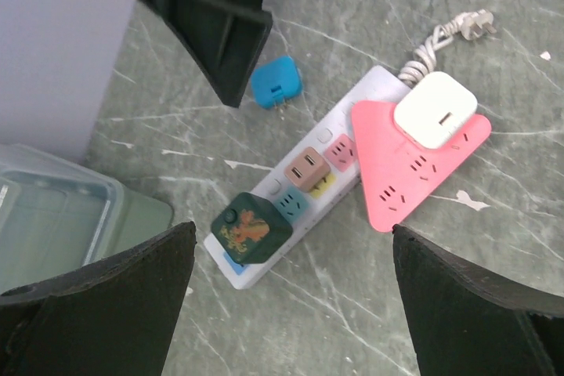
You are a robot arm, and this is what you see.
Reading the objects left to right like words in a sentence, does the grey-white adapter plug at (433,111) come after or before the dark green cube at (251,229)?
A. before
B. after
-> B.
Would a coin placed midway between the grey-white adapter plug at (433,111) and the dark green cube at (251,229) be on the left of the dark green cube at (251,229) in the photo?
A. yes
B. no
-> B.
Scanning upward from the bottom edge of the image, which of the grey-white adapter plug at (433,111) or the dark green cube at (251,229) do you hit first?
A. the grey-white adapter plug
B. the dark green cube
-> B.
